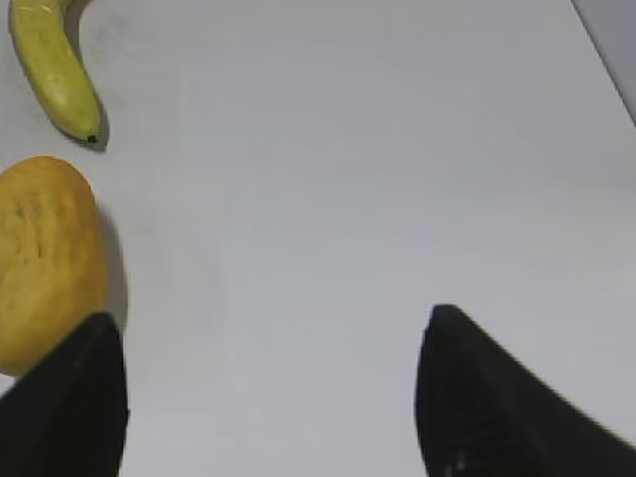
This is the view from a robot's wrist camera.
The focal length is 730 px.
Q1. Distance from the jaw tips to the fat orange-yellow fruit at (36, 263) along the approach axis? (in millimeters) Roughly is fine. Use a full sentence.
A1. Depth-wise, along the approach, the fat orange-yellow fruit at (36, 263) lies in front of the fingers by 197mm.

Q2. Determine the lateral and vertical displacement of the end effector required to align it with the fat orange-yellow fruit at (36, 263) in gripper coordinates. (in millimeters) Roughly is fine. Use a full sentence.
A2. In the gripper's own frame, pointing the fingers straight at the fat orange-yellow fruit at (36, 263) calls for a shift of 106mm to the left and 82mm down.

